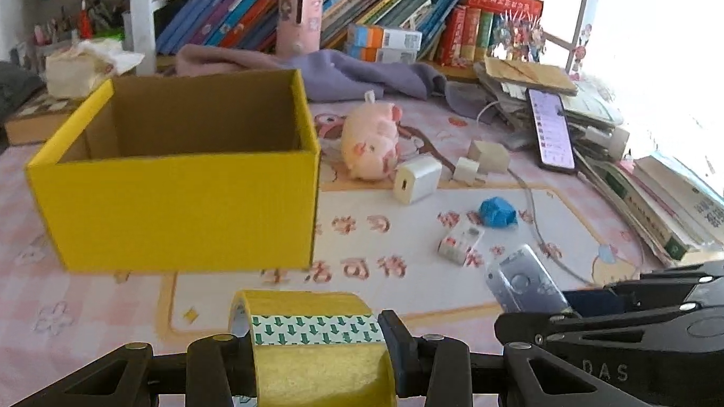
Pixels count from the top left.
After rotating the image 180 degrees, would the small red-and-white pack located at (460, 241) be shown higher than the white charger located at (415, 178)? yes
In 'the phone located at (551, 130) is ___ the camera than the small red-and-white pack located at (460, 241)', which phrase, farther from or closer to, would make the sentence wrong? closer to
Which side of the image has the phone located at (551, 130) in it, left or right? right
